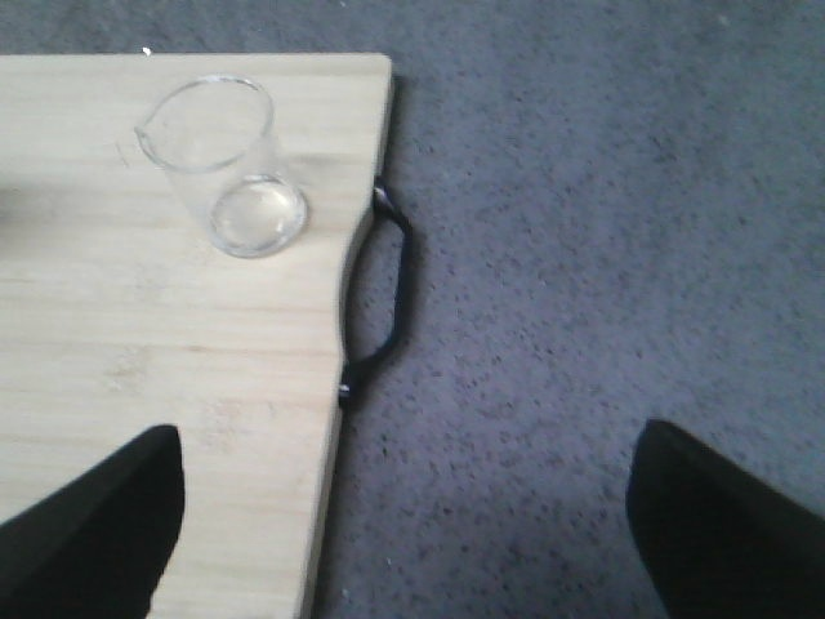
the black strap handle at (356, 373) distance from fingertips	12.7 centimeters
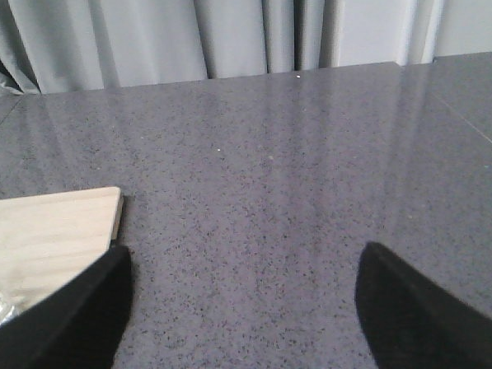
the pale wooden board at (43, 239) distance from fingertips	33.3 centimeters
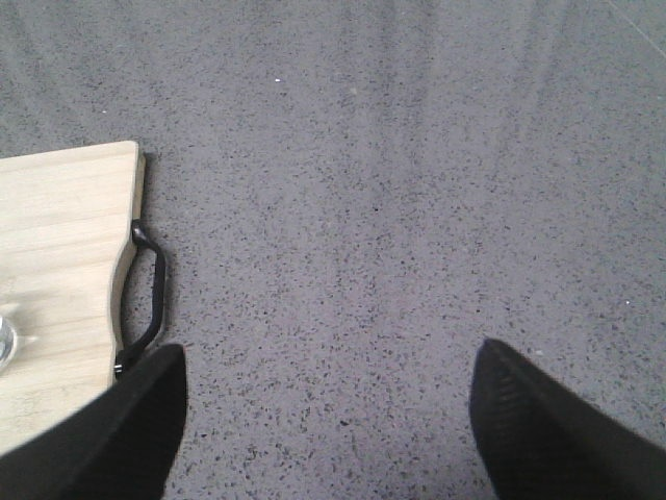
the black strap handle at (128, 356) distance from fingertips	20.2 centimeters
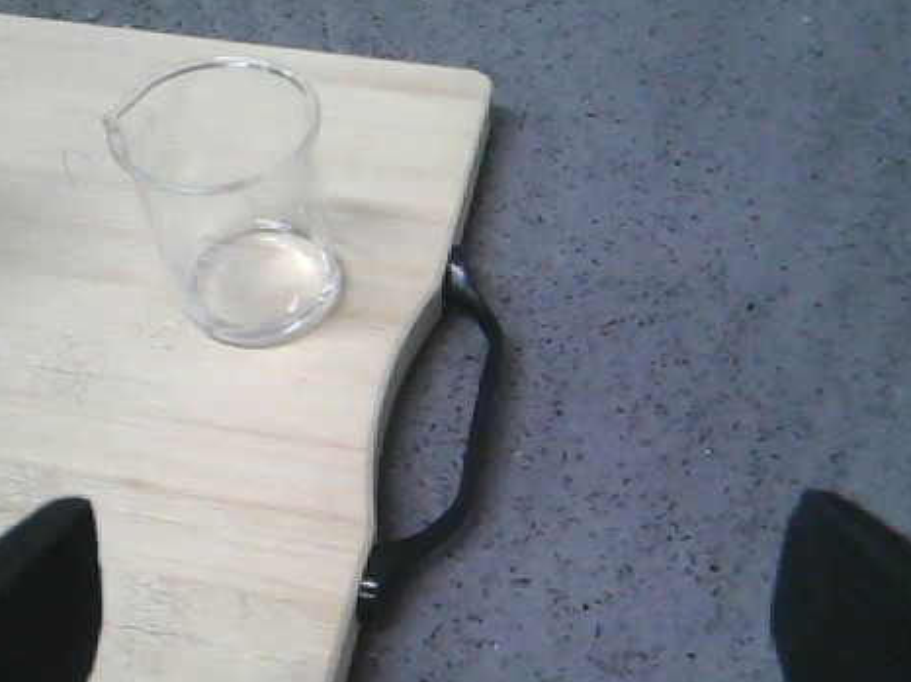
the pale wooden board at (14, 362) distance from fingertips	17.8 centimeters
